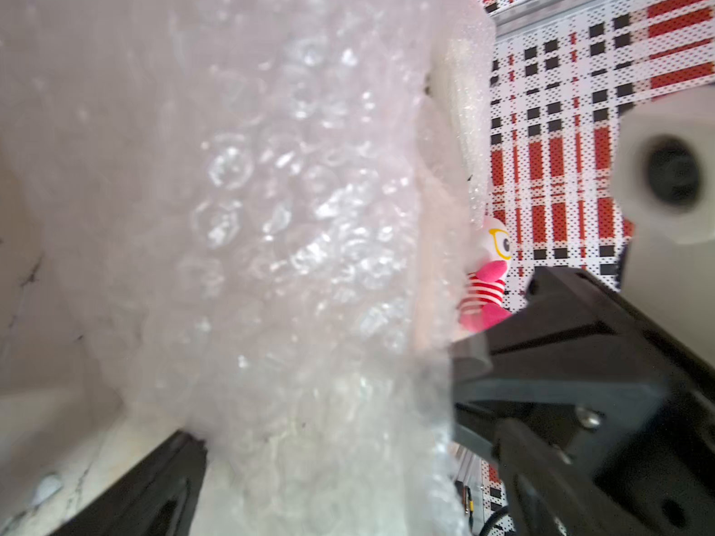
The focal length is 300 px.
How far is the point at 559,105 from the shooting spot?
0.588 meters

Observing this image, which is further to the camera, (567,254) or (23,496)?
(567,254)

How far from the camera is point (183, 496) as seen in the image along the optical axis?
0.274ft

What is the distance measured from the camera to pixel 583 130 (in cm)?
57.1

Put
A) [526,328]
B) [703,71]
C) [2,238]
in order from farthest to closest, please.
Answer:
[703,71] → [526,328] → [2,238]

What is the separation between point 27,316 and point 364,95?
10.5cm

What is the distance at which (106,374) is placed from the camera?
0.097 m

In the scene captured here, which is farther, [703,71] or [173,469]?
[703,71]

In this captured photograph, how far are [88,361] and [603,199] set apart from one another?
71.6 cm

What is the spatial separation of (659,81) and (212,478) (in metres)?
0.769

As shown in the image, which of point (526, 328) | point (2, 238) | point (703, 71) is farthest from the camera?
point (703, 71)

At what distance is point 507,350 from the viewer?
0.387 feet

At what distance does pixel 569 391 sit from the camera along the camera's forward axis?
10.3 centimetres

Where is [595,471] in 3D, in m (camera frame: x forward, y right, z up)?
(0.114, 0.086, -0.069)

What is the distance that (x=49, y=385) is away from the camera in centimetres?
8.5

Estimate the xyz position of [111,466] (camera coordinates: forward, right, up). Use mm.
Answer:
(98, -81, -61)

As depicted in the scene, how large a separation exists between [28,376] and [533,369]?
0.505 ft

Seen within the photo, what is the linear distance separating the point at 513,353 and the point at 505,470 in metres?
0.037

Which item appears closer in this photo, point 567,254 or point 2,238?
point 2,238

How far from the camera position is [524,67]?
24.11 inches

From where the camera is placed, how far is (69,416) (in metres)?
0.089

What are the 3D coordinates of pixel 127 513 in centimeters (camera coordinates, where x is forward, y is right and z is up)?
(6.3, -4.8, -4.8)

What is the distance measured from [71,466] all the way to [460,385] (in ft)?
0.410
